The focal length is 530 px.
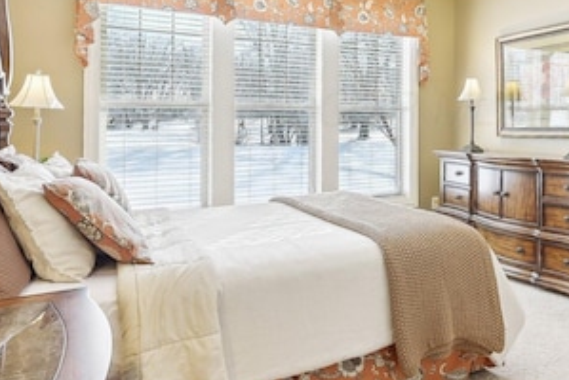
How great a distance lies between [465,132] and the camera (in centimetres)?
517

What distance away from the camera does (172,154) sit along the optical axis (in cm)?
444

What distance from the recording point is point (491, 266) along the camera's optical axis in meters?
2.31

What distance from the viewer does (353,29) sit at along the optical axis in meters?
4.72

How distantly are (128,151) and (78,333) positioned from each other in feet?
10.5

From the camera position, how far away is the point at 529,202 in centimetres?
368

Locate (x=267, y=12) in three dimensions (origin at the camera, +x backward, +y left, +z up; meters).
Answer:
(-4.40, 0.13, 1.48)

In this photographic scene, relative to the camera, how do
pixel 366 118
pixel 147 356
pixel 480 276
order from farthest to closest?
1. pixel 366 118
2. pixel 480 276
3. pixel 147 356

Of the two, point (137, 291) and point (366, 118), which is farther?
point (366, 118)

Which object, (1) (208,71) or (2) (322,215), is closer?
(2) (322,215)

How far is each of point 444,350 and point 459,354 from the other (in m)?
0.24

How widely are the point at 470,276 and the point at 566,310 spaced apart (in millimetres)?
1473

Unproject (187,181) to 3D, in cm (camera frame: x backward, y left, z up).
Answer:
(-450, 71, 10)

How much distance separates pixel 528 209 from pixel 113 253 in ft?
9.46

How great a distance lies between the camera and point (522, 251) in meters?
3.82

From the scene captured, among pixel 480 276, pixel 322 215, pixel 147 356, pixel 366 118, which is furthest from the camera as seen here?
pixel 366 118

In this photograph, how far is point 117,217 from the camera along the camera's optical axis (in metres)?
2.09

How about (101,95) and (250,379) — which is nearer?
(250,379)

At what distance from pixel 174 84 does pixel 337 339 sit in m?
2.87

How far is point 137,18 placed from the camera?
13.8ft

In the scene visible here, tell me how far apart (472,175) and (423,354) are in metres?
2.47

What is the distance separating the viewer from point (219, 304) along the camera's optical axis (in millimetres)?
1943

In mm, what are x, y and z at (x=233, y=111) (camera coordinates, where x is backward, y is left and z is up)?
(-4516, 388, 666)
